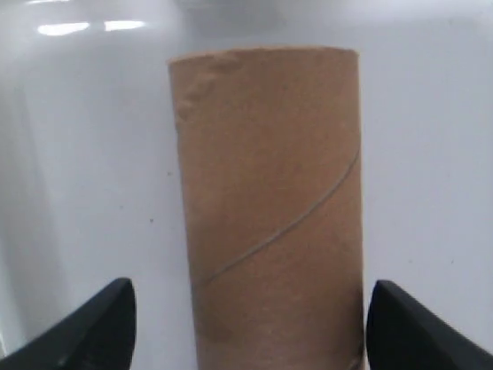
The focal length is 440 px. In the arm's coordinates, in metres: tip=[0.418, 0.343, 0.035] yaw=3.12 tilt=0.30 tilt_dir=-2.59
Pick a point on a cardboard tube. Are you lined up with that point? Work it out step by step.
Cardboard tube: at (269, 122)
Spot straight below the gripper: (256, 309)
Gap right in the picture: about -0.004 m
Gap up in the picture: about 0.051 m
Picture right, in the arm's axes = (cos(yaw), sin(yaw)) = (cos(3.12), sin(3.12)) = (-1.000, 0.022)
Picture up, in the arm's axes = (-sin(yaw), cos(yaw)) = (-0.022, -1.000)
Move = gap right * picture right + gap up * picture up = -0.004 * (-1.000, 0.022) + 0.051 * (-0.022, -1.000) = (0.003, -0.051) m
Target = tip + move = (0.418, 0.343) + (0.003, -0.051) = (0.421, 0.292) m
Distance to move = sqrt(0.003^2 + (-0.051)^2) = 0.051 m
Lined up (within 0.02 m)? 0.051 >= 0.02, so no
